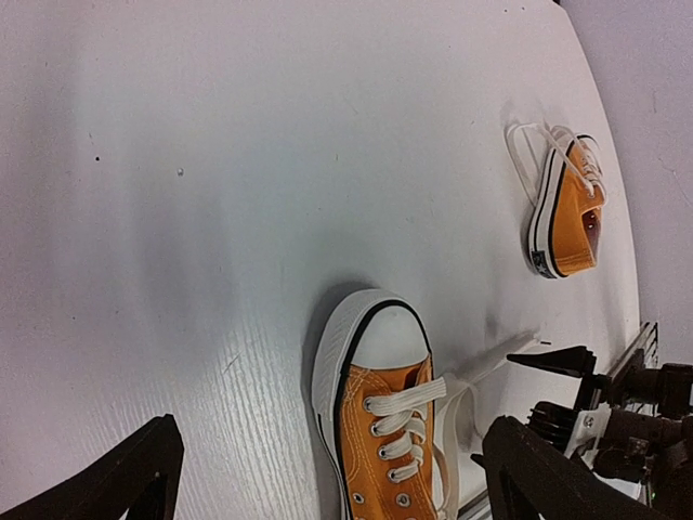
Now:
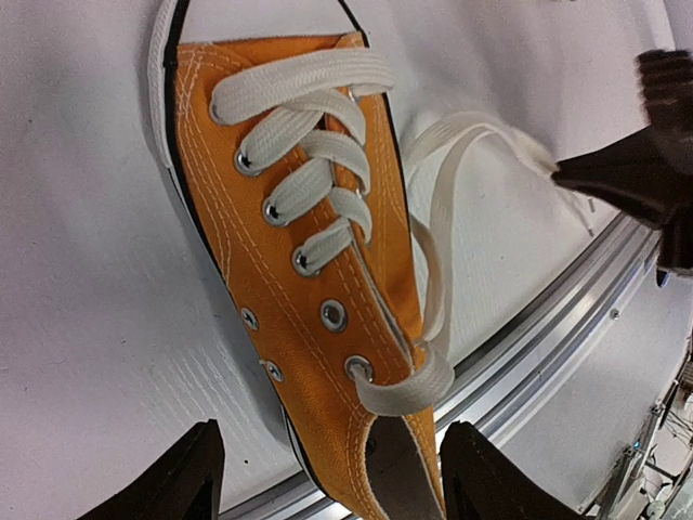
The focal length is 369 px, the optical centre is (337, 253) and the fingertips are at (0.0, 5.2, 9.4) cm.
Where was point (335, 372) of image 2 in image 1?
out of view
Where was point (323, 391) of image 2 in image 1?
out of view
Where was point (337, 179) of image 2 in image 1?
[413, 440]
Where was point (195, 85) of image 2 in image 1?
[358, 389]
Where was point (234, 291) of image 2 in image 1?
[352, 485]
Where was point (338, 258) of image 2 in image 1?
[411, 477]
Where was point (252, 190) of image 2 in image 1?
[375, 442]
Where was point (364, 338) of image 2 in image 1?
[418, 510]
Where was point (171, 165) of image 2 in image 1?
[329, 419]
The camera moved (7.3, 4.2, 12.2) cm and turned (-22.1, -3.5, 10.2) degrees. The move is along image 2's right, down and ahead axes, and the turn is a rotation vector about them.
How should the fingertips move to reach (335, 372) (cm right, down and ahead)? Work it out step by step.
Same point in image 1: out of view, so can't triangulate
Estimated depth ~ 10.7 cm
Right of the camera ~ -0.1 cm
Down from the camera ~ 3.6 cm
From the fingertips = (right, down, depth) - fingertips = (-0.1, 3.6, 10.7) - (0.0, 5.2, 9.4) = (-0.1, -1.6, 1.3) cm
If I closed now, would that point be between the fingertips? no
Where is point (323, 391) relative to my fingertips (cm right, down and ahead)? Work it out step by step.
Same point in image 1: out of view, so can't triangulate
Estimated depth ~ 11.0 cm
Right of the camera ~ -0.4 cm
Down from the camera ~ 4.3 cm
From the fingertips = (right, down, depth) - fingertips = (-0.4, 4.3, 11.0) - (0.0, 5.2, 9.4) = (-0.4, -0.9, 1.6) cm
If I closed now, would that point be between the fingertips? no
